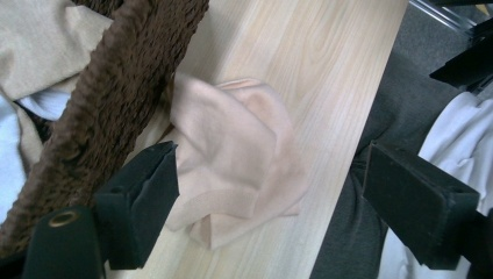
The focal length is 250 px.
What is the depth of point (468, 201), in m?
0.061
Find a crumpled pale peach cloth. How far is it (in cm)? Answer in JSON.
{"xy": [235, 159], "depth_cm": 17.7}
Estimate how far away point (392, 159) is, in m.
0.081
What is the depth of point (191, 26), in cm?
18.9
